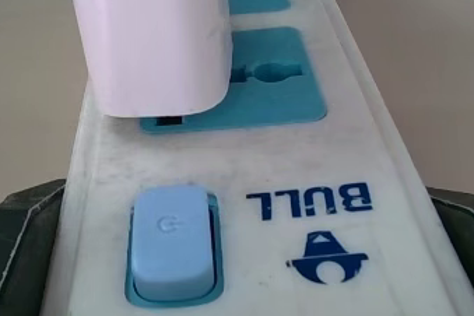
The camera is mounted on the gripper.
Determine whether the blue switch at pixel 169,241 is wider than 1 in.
no
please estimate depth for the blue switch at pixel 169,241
7.2 cm
